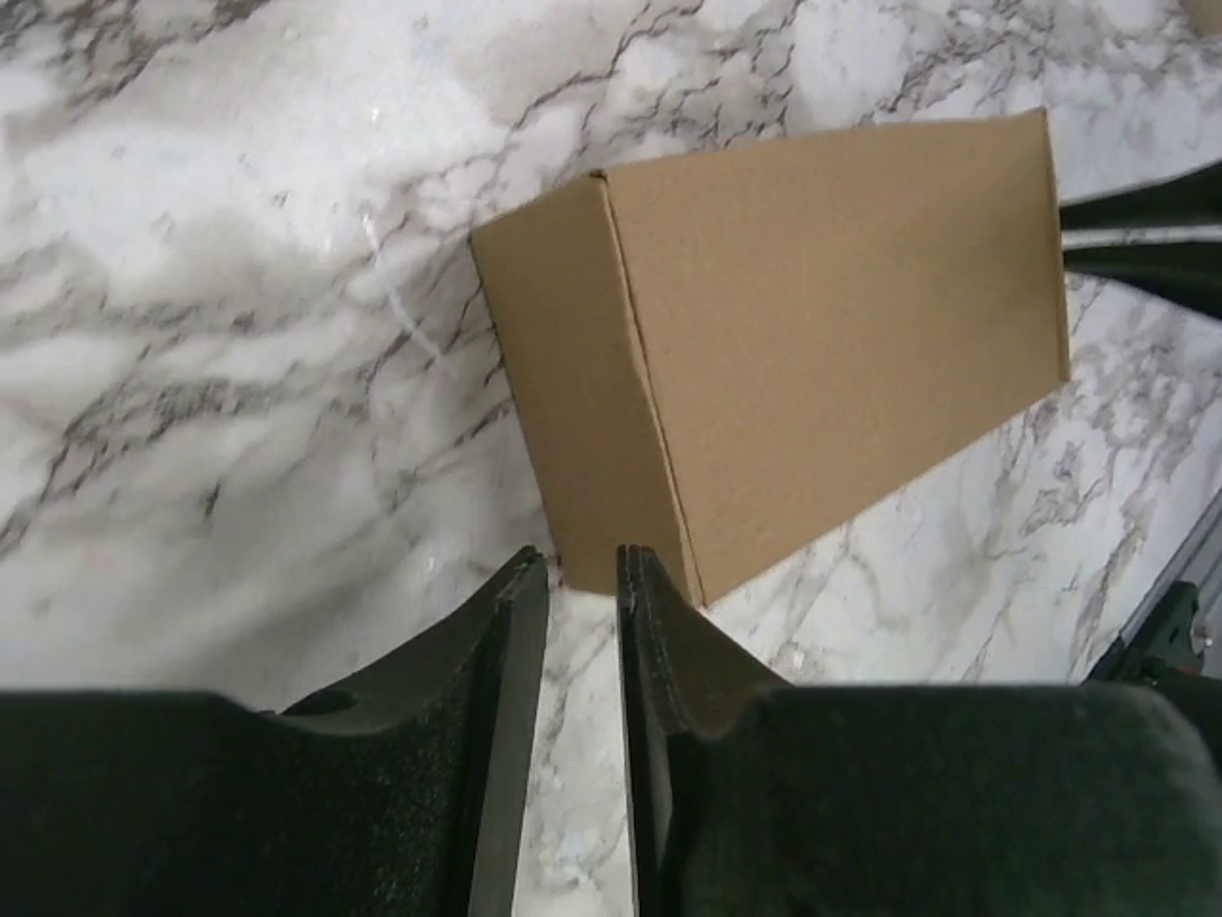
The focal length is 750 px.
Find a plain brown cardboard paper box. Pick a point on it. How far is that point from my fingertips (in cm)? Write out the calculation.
Where the fingertips would meet: at (581, 562), depth ≈ 14.9 cm
Plain brown cardboard paper box: at (753, 335), depth ≈ 16.3 cm
Ahead = object depth - fingertip depth = 16.3 - 14.9 = 1.4 cm
Right of the fingertips ≈ 3.7 cm
Down from the fingertips ≈ -4.7 cm
Distance = sqrt(ahead^2 + right^2 + down^2) = sqrt(1.4^2 + 3.7^2 + (-4.7)^2) = 6.1 cm
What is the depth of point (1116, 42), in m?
0.38
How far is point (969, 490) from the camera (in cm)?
32.0
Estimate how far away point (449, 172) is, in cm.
17.4
